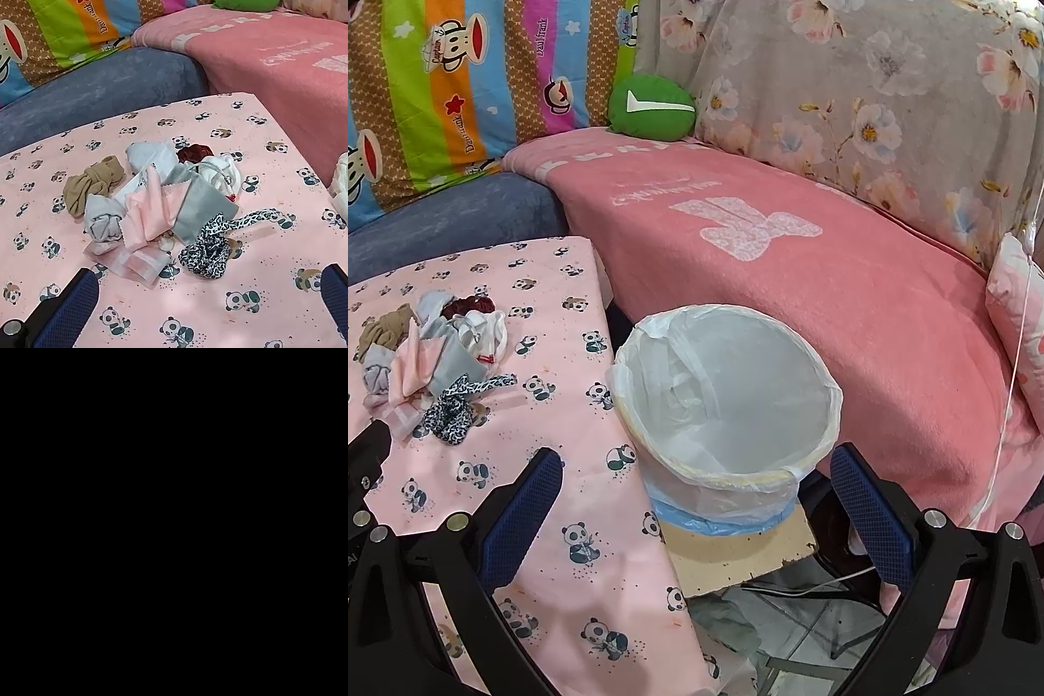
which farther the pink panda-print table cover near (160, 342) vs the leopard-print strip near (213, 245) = leopard-print strip
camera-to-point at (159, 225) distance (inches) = 11.5
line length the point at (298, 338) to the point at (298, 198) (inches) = 7.1
